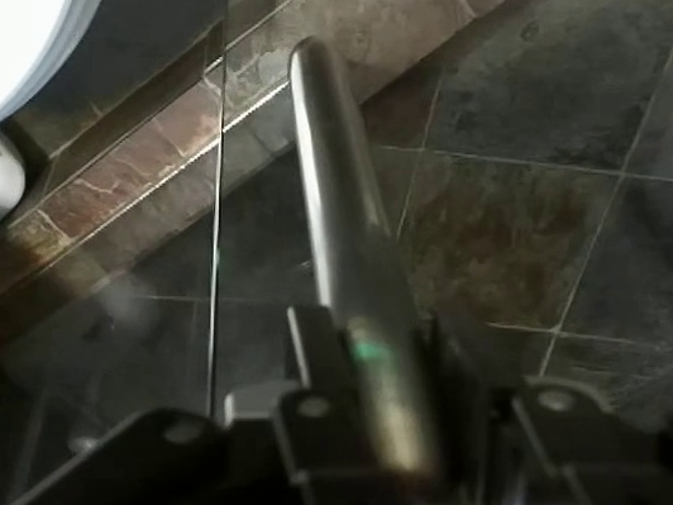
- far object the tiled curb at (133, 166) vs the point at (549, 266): point at (549, 266)
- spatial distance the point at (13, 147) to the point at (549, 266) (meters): 0.8
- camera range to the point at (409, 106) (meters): 1.3
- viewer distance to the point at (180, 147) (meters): 1.2
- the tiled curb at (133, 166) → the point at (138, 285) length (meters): 0.2
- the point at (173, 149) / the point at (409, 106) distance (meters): 0.3
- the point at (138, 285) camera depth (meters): 1.3
